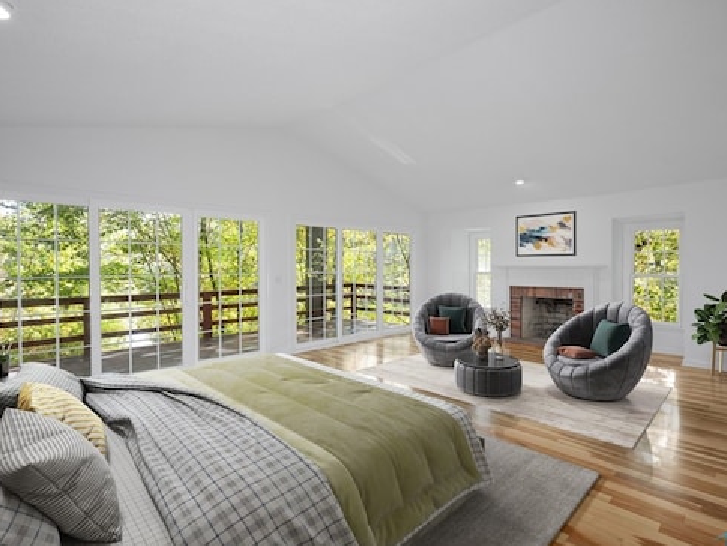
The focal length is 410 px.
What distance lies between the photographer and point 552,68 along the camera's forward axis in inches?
136

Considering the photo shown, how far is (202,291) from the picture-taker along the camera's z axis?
196 inches

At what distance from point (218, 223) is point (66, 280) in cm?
159

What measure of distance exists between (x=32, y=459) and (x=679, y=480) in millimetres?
2996

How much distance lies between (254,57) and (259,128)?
2.45 metres

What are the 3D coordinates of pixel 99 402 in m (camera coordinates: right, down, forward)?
(-1.37, 0.68, 2.29)

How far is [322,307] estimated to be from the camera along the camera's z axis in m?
6.24

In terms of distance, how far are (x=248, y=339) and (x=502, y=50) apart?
4.38 metres

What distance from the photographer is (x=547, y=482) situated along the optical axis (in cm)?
226

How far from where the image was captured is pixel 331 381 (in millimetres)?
2570

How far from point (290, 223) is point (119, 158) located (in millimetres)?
2073

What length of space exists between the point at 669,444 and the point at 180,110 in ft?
16.1

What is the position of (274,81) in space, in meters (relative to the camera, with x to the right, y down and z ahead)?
(-0.75, -1.64, 3.58)

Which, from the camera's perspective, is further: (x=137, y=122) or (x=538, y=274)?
(x=538, y=274)

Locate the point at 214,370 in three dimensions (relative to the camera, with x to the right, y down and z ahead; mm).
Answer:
(-993, 659, 2872)

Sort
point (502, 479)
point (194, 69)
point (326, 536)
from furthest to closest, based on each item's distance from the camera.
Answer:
1. point (194, 69)
2. point (502, 479)
3. point (326, 536)

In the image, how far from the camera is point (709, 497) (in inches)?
80.3

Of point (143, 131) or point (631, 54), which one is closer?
point (631, 54)

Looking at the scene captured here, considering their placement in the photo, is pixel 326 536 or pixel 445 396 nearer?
pixel 326 536

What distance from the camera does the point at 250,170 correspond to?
535 cm

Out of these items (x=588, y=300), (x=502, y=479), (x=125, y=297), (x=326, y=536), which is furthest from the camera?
(x=588, y=300)

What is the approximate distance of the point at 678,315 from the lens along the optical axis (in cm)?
497

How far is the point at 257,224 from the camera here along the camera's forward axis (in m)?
5.52
